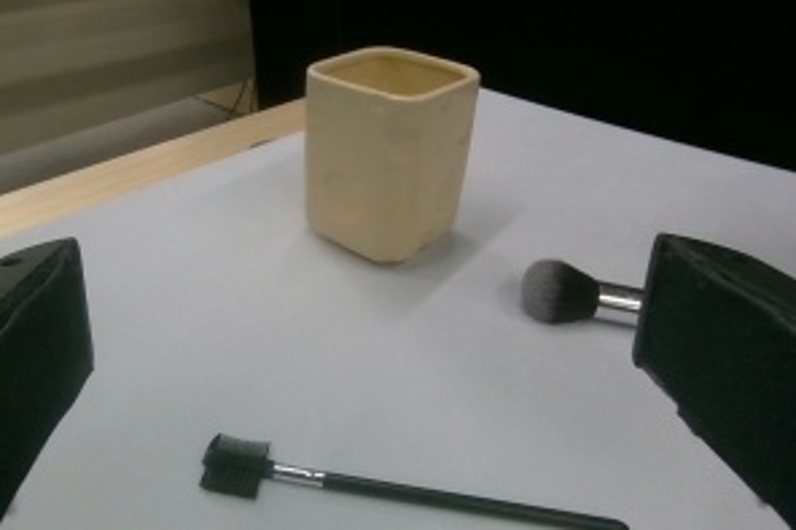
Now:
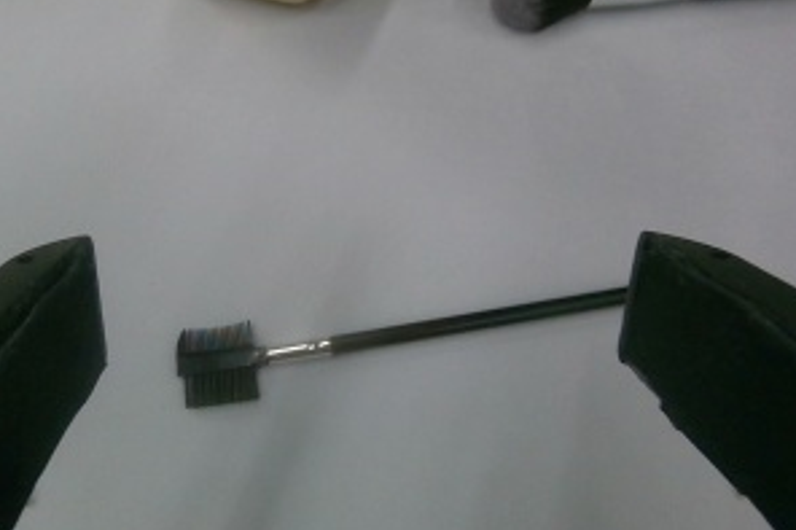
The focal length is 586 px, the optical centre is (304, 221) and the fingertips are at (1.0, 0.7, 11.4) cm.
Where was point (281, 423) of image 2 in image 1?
[266, 525]
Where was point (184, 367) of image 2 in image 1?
[209, 456]
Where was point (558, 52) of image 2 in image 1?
[565, 342]
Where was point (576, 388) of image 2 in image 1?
out of view
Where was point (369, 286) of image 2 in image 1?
[368, 451]
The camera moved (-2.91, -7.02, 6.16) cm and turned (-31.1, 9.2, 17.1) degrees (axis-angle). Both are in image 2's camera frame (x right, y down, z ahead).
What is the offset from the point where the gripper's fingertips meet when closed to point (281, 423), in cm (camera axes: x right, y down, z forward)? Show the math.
Same point in image 1: (266, 525)
Lens distortion: small
Corrected for the turn = (266, 525) rotated by (31.1, -9.2, -17.1) degrees = (216, 200)
Disparity in y = 200 - 423 = -223 px
Pixels from centre = 200 - 221 = -21 px
Depth = (focal length × move down - pixels from centre × move ahead) / disparity = (586 × (-7.02) - (-21) × 6.16) / (-223) = (-4113.72 - (-129.36)) / (-223) = -3984.36 / (-223) = 17.9 cm
Right of the camera = (x - centre x) × depth / focal length = (281 - 304) × 17.9 / 586 = -0.7 cm
Down from the camera = (y - centre y) × depth / focal length = (423 - 221) × 17.9 / 586 = 6.2 cm
From the fingertips = (right, down, depth) - fingertips = (-0.7, 6.2, 17.9) - (1.0, 0.7, 11.4) = (-1.7, 5.5, 6.5) cm
If I closed now, would that point be between the fingertips? no
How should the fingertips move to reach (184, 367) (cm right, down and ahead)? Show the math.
Same point in image 1: (209, 456)
Lens distortion: small
Corrected for the turn = (209, 456) rotated by (31.1, -9.2, -17.1) degrees = (144, 162)
Disparity in y = 162 - 367 = -205 px
Pixels from centre = 162 - 221 = -59 px
Depth = (focal length × move down - pixels from centre × move ahead) / disparity = (586 × (-7.02) - (-59) × 6.16) / (-205) = (-4113.72 - (-363.44)) / (-205) = -3750.28 / (-205) = 18.3 cm
Right of the camera = (x - centre x) × depth / focal length = (184 - 304) × 18.3 / 586 = -3.7 cm
Down from the camera = (y - centre y) × depth / focal length = (367 - 221) × 18.3 / 586 = 4.6 cm
From the fingertips = (right, down, depth) - fingertips = (-3.7, 4.6, 18.3) - (1.0, 0.7, 11.4) = (-4.7, 3.9, 6.9) cm
If I closed now, would that point be between the fingertips? no
